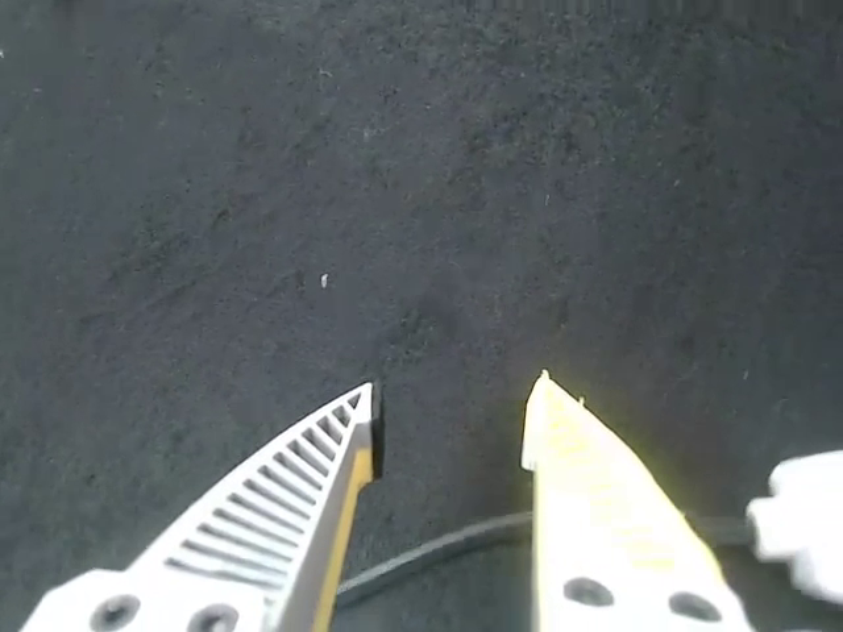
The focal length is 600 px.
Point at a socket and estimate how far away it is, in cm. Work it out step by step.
Location: (804, 518)
Opposite edges: (794, 458), (794, 586)
Span in pixels = 586 − 458 = 128 px
Actual span ≈ 2.8 cm
Distance = focal length × actual span / span in pixels = 600 × 2.8 / 128 = 13.1 cm
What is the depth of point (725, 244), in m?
0.163
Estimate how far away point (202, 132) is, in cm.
20.9
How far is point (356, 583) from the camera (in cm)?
15.3
